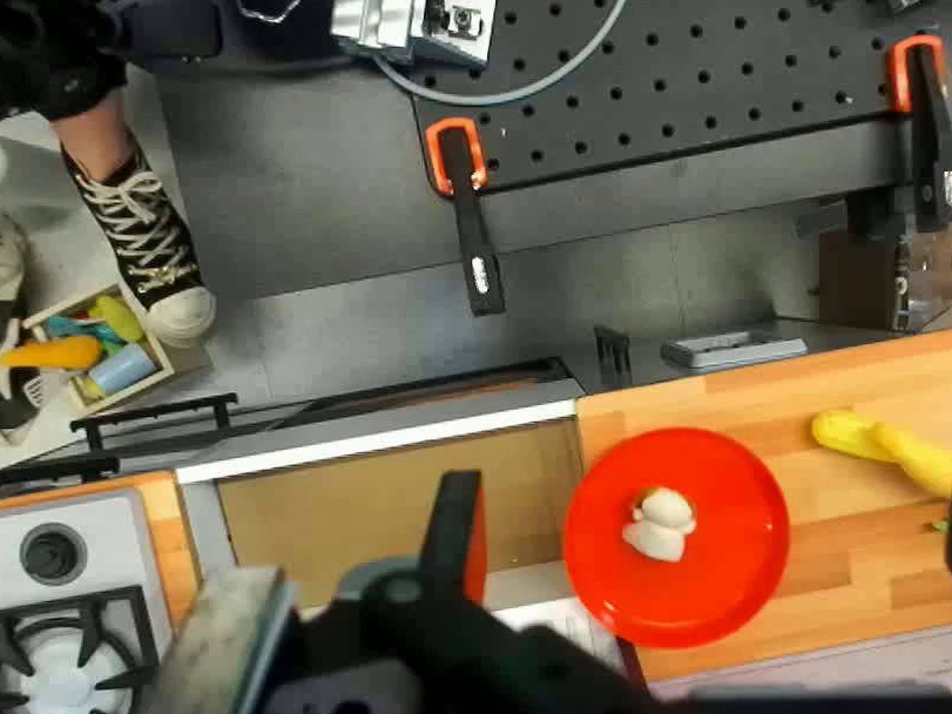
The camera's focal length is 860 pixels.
camera-to-orange plate distance: 72.1 cm.
estimated width of the orange plate: 18.7 cm.
